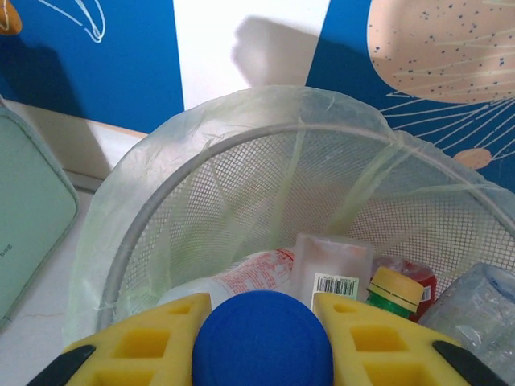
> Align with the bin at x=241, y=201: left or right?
Left.
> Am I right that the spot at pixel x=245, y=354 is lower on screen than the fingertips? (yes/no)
Yes.
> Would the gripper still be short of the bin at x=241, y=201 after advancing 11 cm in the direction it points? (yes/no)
Yes.
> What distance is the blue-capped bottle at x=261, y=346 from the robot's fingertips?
2.4 cm.
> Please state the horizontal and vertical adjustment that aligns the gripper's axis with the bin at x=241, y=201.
Left by 1.7 cm, down by 5.5 cm.
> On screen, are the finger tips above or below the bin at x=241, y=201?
Below.
